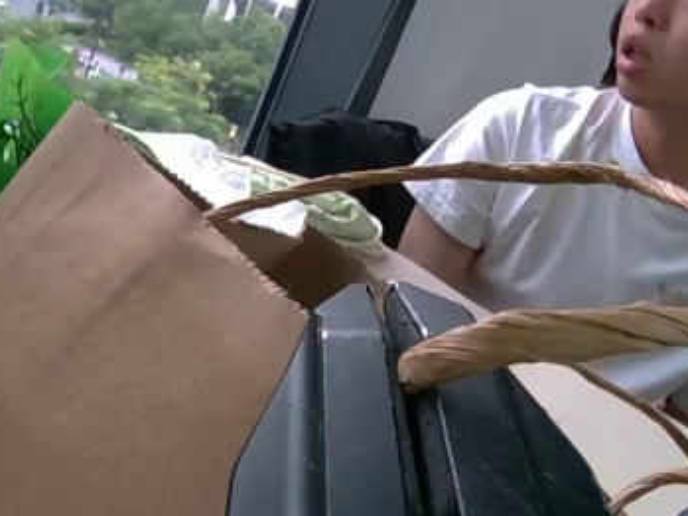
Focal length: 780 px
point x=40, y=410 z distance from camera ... 15 centimeters
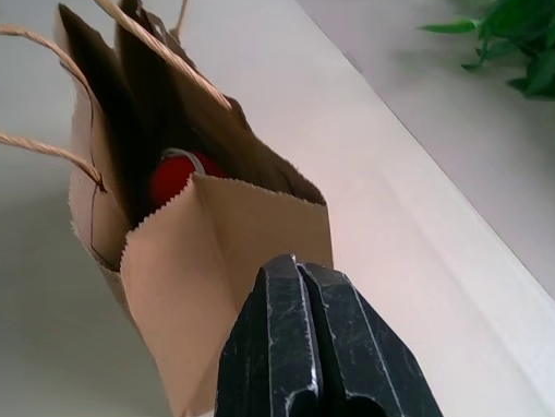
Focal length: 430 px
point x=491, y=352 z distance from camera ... 27 centimeters
